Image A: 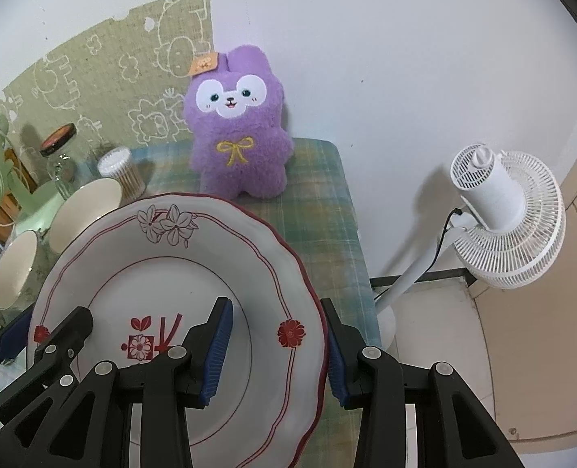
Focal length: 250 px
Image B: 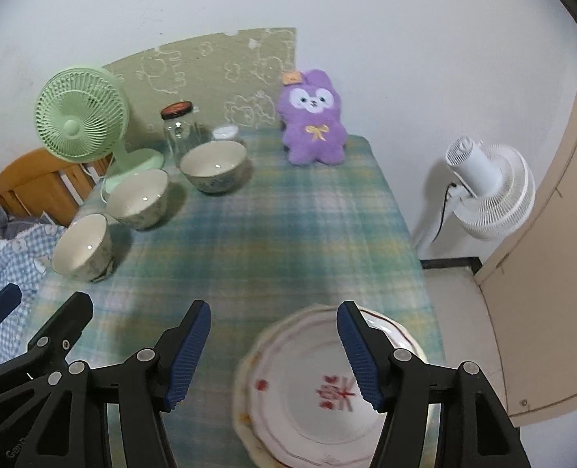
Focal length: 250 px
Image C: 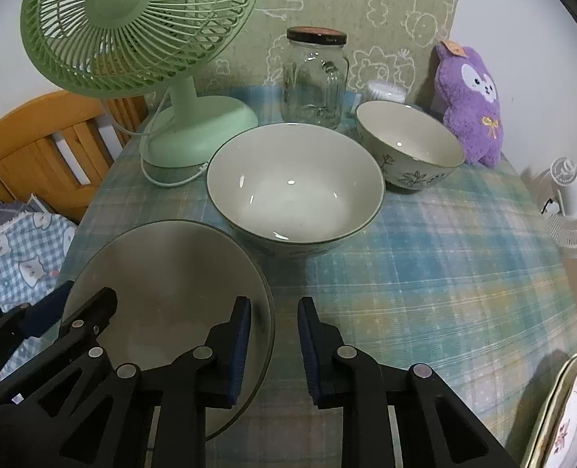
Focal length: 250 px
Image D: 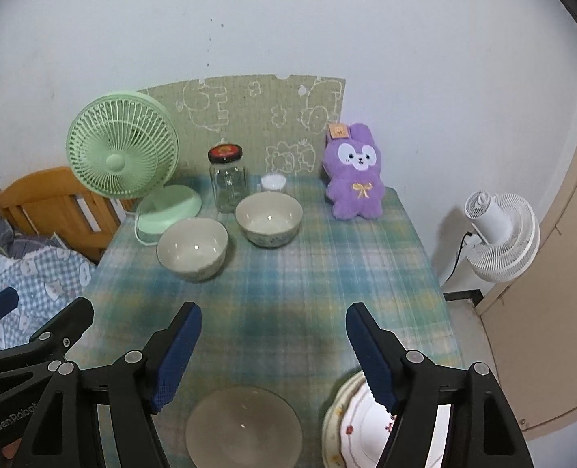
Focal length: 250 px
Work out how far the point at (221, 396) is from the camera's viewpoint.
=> 218 millimetres
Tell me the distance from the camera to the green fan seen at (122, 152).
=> 314 millimetres
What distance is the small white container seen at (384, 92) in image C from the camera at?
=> 265 millimetres
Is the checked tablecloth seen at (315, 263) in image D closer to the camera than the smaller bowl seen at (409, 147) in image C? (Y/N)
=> N
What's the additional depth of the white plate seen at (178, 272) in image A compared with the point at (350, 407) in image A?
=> 68 millimetres
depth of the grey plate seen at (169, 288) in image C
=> 146 millimetres
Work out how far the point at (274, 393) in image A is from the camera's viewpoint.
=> 88 millimetres
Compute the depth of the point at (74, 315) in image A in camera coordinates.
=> 95 millimetres
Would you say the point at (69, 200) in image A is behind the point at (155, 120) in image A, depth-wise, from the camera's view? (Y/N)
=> N
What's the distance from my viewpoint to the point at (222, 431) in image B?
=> 203 millimetres
